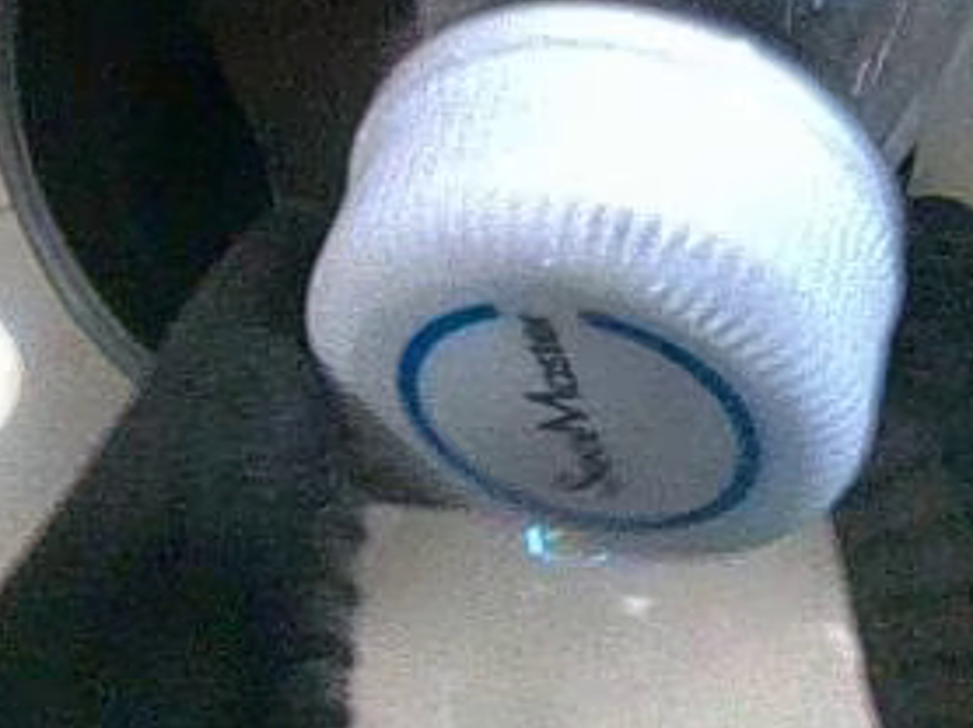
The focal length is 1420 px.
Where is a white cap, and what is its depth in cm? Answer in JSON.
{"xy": [610, 278], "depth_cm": 6.4}
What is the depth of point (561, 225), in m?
0.064
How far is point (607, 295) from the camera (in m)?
0.065
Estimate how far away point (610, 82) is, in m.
0.067
